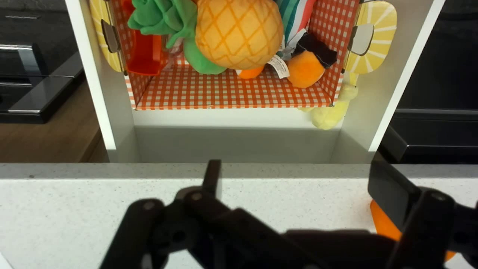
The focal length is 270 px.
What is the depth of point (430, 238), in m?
0.084
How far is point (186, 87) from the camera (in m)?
0.365
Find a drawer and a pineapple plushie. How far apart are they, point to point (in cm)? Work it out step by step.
Drawer: pixel (233, 135), depth ~ 49.3 cm
Pineapple plushie: pixel (239, 28), depth ~ 26.7 cm
Gap in the image plane ~ 10.4 cm
Depth gap = 49.3 - 26.7 = 22.6 cm
Total distance = sqrt(gap in the image plane**2 + depth gap**2) = sqrt(10.4**2 + 22.6**2) = 24.9 cm
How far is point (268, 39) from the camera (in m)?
0.278
